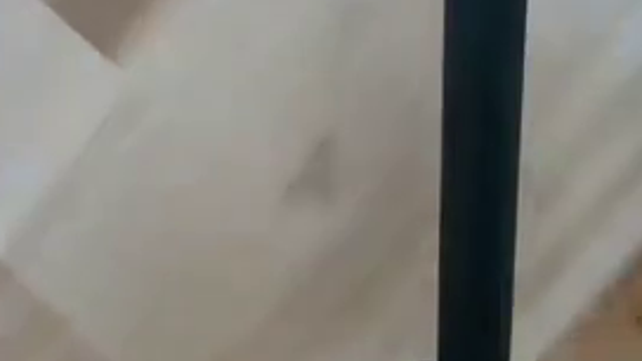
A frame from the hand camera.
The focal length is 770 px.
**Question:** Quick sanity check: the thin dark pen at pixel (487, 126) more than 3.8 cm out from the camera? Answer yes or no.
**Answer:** Yes

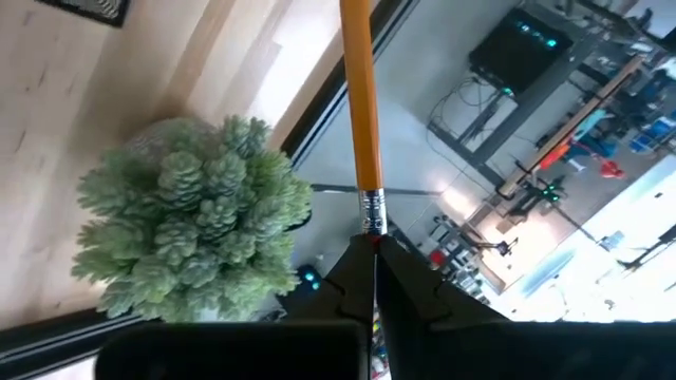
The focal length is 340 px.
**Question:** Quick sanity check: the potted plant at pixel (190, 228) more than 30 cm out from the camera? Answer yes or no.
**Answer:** No

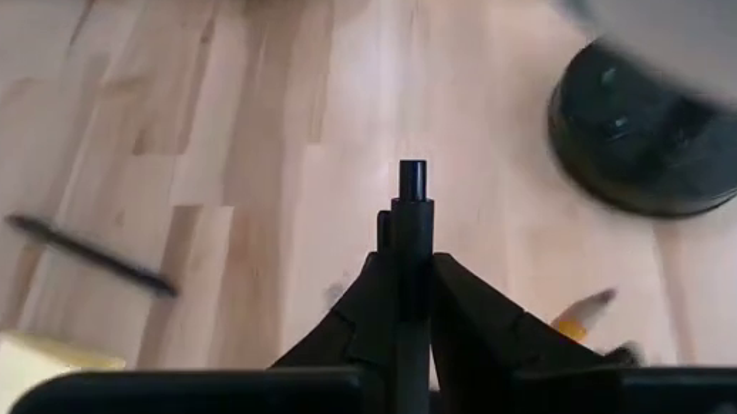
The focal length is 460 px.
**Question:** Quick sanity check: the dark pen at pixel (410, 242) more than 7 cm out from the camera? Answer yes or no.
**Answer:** Yes

